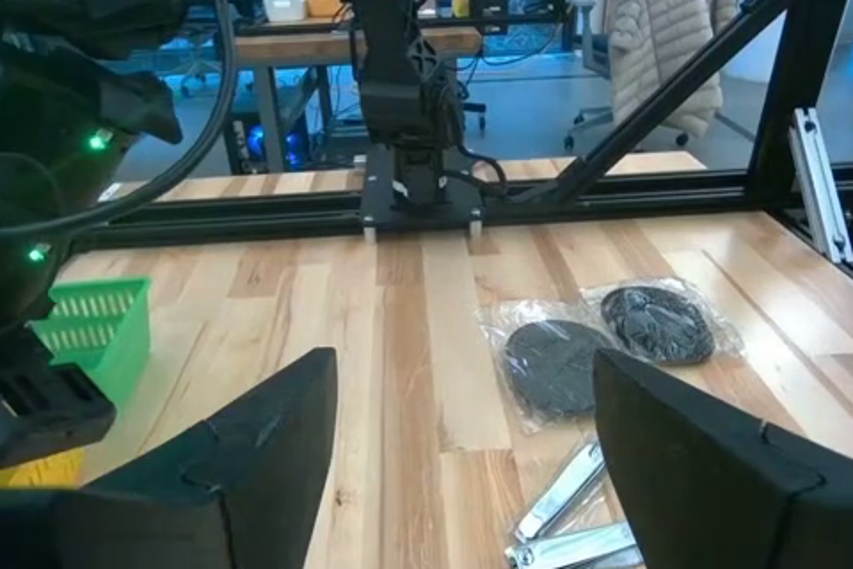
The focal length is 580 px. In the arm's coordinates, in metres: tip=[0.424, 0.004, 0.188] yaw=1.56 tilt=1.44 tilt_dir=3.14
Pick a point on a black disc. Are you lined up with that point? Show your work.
Black disc: pixel (550, 347)
Where the gripper would land if lowered vertically: below the image
Error right in the image ≈ 0.070 m
Error up in the image ≈ 0.252 m
Image right, in the arm's axes = (cos(yaw), sin(yaw)) = (cos(1.56), sin(1.56)) = (0.011, 1.000)
Image up, in the arm's axes = (-sin(yaw), cos(yaw)) = (-1.000, 0.011)
Move = error right * image right + error up * image up = 0.070 * (0.011, 1.000) + 0.252 * (-1.000, 0.011) = (-0.251, 0.073) m
New position = tip + move = (0.424, 0.004) + (-0.251, 0.073) = (0.173, 0.077) m
Distance to move = sqrt((-0.251)^2 + 0.073^2) = 0.261 m
Lined up (within 0.02 m)? 0.261 >= 0.02, so no
